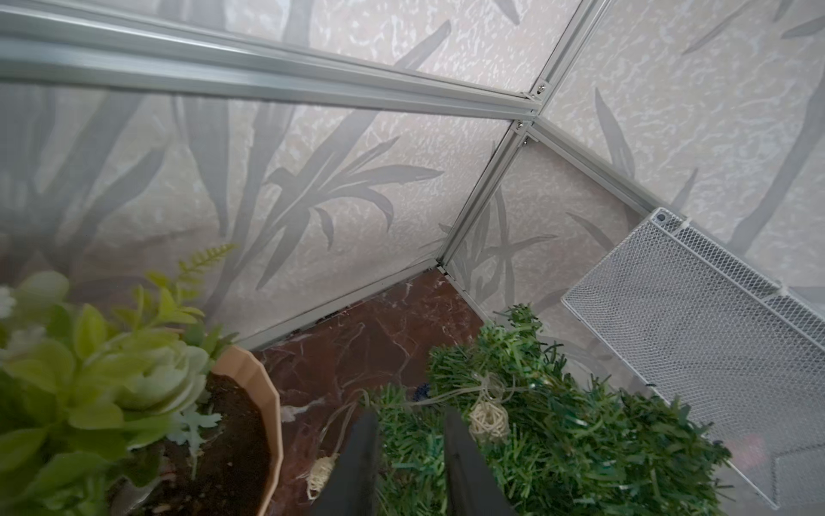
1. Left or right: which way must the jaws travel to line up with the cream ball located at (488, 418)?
Right
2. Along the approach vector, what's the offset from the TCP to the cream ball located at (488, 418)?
Around 0.073 m
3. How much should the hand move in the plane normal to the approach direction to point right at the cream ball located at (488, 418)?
Right 0.055 m and down 0.101 m
